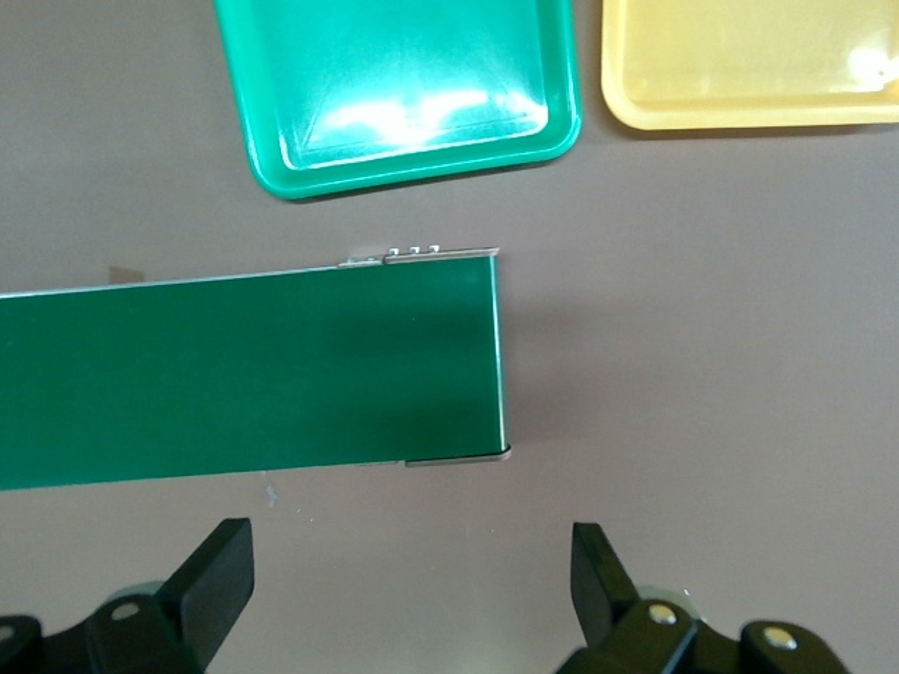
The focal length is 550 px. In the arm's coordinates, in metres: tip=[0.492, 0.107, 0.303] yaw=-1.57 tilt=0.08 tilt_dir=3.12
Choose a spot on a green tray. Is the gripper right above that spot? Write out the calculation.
Green tray: pixel (360, 91)
Going straight down, the gripper lands at: (435, 358)
Error right in the image ≈ -0.058 m
Error up in the image ≈ 0.198 m
Image right, in the arm's axes = (cos(yaw), sin(yaw)) = (cos(-1.57), sin(-1.57)) = (0.001, -1.000)
Image up, in the arm's axes = (-sin(yaw), cos(yaw)) = (1.000, 0.001)
Move = error right × image right + error up × image up = -0.058 × (0.001, -1.000) + 0.198 × (1.000, 0.001) = (0.198, 0.058) m
Goal = tip + move = (0.492, 0.107) + (0.198, 0.058) = (0.690, 0.165) m
Distance to move = √(0.198² + 0.058²) = 0.206 m
Lined up (within 0.02 m)? 0.206 ≥ 0.02, so no
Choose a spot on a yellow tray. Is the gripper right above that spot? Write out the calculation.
Yellow tray: pixel (697, 63)
Going straight down, the gripper lands at: (435, 358)
Error right in the image ≈ 0.203 m
Error up in the image ≈ 0.217 m
Image right, in the arm's axes = (cos(yaw), sin(yaw)) = (cos(-1.57), sin(-1.57)) = (0.001, -1.000)
Image up, in the arm's axes = (-sin(yaw), cos(yaw)) = (1.000, 0.001)
Move = error right × image right + error up × image up = 0.203 × (0.001, -1.000) + 0.217 × (1.000, 0.001) = (0.217, -0.203) m
Goal = tip + move = (0.492, 0.107) + (0.217, -0.203) = (0.709, -0.096) m
Distance to move = √(0.217² + (-0.203)²) = 0.297 m
Lined up (within 0.02 m)? 0.297 ≥ 0.02, so no
